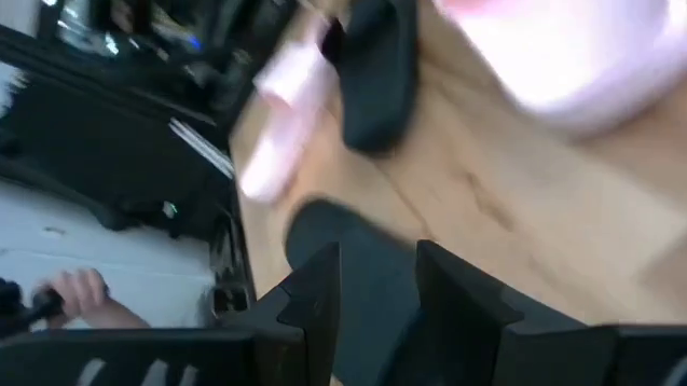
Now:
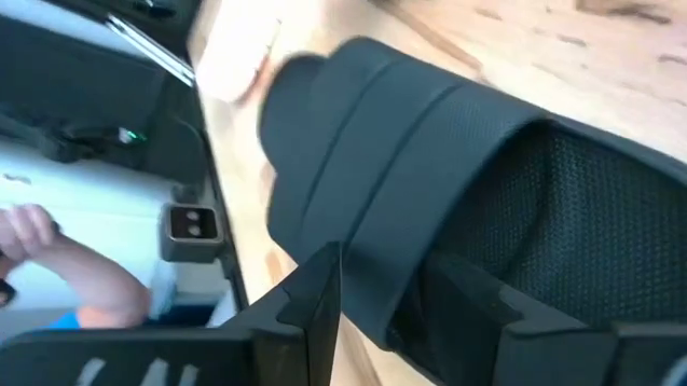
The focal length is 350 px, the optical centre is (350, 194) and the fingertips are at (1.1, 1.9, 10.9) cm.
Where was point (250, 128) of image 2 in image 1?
[279, 228]
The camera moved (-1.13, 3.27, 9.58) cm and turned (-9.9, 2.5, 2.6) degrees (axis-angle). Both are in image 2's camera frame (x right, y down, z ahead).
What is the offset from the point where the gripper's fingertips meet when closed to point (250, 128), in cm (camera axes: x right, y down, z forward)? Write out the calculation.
Match in image 1: (279, 228)
Lens distortion: small
With the camera's turn undone = (279, 228) rotated by (9.9, -2.5, -2.6) degrees = (263, 171)
Disparity in y = 171 - 128 = 43 px
Pixels from centre = 171 - 194 = -23 px
Depth = (focal length × move down - pixels from centre × move ahead) / disparity = (350 × 3.27 - (-23) × 9.58) / 43 = (1144.5 - (-220.34)) / 43 = 1364.84 / 43 = 31.7 cm
Right of the camera = (x - centre x) × depth / focal length = (250 - 350) × 31.7 / 350 = -9.1 cm
Down from the camera = (y - centre y) × depth / focal length = (128 - 194) × 31.7 / 350 = -6.0 cm
From the fingertips = (right, down, depth) - fingertips = (-9.1, -6.0, 31.7) - (1.1, 1.9, 10.9) = (-10.2, -7.9, 20.8) cm
Between the fingers? no
